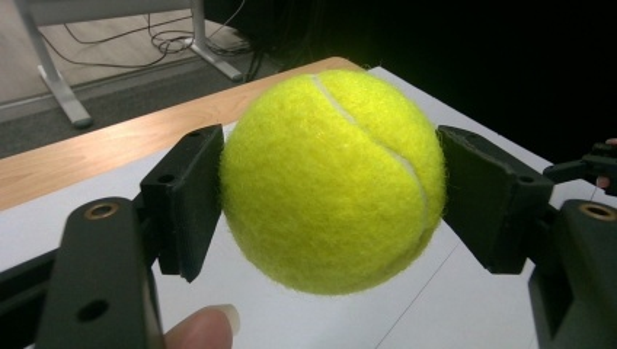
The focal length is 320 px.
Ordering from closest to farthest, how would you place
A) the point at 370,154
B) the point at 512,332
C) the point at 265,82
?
the point at 370,154 < the point at 512,332 < the point at 265,82

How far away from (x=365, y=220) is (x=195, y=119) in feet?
1.419

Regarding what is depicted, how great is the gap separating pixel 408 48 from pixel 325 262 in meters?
1.356

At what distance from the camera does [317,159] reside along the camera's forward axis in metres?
0.064

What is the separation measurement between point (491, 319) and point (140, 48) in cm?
221.6

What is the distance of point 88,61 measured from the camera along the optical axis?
5.622 feet

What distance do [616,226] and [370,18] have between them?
58.24 inches

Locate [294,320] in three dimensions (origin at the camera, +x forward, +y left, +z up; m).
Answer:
(0.252, 0.011, -0.117)

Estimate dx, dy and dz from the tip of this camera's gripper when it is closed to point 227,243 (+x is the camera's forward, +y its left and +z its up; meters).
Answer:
(0.184, 0.079, -0.069)

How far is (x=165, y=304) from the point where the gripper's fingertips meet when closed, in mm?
209

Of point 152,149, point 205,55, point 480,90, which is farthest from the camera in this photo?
point 205,55

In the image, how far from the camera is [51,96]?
145.1 centimetres

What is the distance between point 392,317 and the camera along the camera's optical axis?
26.8 centimetres

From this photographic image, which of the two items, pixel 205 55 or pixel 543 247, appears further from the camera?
pixel 205 55

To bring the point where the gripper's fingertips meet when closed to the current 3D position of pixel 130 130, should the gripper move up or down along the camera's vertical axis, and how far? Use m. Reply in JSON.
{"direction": "up", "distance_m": 0.054}

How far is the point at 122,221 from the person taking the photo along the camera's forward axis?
6.9 centimetres

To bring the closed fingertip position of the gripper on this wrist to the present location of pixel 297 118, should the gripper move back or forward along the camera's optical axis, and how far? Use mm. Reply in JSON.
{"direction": "back", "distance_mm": 41}

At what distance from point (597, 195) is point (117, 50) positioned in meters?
2.232

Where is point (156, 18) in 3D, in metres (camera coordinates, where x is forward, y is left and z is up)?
(2.238, 1.084, 1.118)

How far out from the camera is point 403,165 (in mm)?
68

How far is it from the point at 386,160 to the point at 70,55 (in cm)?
222.6

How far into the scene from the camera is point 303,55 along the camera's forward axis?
1624 millimetres

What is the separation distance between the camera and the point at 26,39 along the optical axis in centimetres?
177.8

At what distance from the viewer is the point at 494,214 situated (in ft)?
0.261

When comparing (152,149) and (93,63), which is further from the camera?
(93,63)

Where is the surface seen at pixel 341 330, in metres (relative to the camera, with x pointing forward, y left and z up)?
(0.253, -0.027, -0.126)

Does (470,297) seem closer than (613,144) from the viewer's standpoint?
Yes
